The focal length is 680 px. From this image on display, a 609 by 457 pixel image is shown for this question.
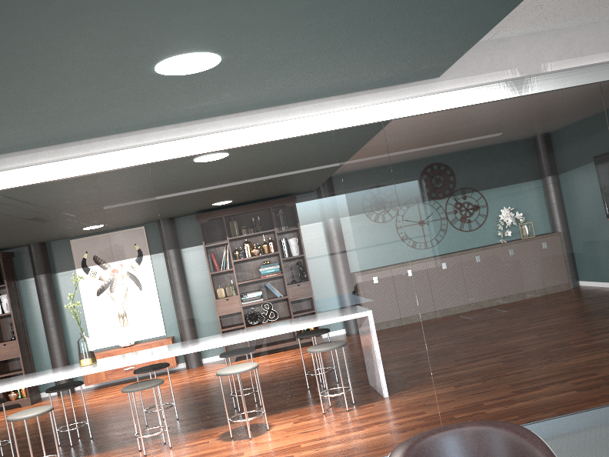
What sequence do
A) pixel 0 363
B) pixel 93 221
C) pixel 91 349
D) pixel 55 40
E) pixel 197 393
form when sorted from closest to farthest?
pixel 55 40 → pixel 197 393 → pixel 91 349 → pixel 93 221 → pixel 0 363

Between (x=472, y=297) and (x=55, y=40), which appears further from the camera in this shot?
(x=472, y=297)

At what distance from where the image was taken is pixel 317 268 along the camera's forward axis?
3657 millimetres

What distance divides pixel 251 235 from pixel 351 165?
66 cm

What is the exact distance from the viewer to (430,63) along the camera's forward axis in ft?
10.8

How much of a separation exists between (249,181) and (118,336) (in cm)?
622

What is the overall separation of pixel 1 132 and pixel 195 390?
5.18 ft

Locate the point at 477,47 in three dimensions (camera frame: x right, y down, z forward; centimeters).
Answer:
(93, -97, 371)

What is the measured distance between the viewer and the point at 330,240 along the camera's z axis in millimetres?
3671

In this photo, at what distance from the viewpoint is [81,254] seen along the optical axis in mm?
9196

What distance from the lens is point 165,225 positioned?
3.59 meters

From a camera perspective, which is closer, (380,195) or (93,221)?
(380,195)

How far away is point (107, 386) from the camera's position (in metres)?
8.92

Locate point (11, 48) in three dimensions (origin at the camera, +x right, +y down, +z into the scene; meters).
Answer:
(-0.87, -0.53, 2.05)

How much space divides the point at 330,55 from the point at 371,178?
3.39 feet

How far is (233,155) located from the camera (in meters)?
3.64

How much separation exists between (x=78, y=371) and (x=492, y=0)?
406 cm

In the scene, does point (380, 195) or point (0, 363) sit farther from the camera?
point (0, 363)

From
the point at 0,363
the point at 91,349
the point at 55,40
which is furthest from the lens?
the point at 0,363

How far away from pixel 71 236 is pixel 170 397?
19.7 ft

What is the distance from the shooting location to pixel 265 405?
141 inches

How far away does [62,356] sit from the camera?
8.92 m

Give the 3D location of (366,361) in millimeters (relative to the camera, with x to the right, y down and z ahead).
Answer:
(334, 716, 3658)
